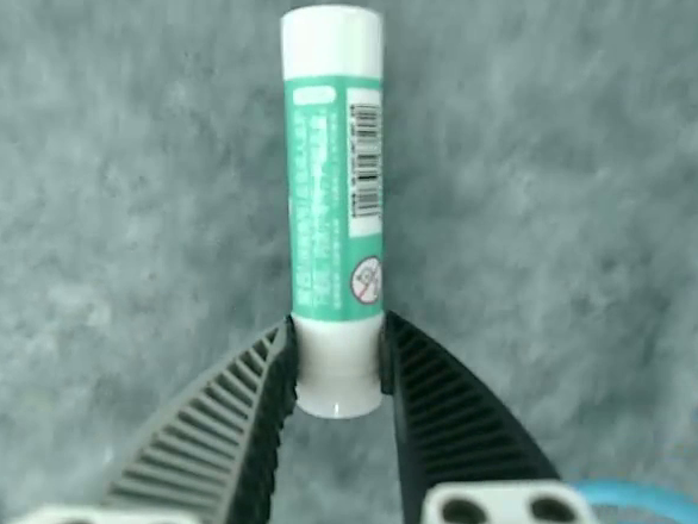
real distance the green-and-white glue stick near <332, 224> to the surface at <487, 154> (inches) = 1.5
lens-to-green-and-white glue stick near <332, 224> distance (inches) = 4.1
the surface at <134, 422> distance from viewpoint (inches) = 4.6
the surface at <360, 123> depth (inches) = 3.9
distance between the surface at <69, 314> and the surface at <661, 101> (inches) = 5.3
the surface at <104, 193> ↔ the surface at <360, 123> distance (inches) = 2.1
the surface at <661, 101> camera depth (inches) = 4.6
